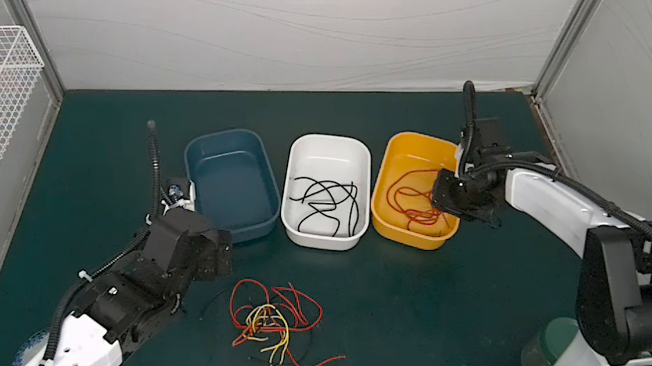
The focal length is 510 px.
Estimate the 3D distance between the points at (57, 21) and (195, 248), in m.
0.739
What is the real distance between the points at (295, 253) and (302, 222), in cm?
6.1
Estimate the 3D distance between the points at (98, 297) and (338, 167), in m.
0.630
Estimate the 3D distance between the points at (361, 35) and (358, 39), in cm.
1.4
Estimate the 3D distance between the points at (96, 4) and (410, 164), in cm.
75.0
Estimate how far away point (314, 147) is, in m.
1.062
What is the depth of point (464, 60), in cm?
120.2
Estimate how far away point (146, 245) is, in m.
0.585
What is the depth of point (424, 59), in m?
1.200
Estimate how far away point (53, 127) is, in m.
1.181
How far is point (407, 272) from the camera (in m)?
0.968
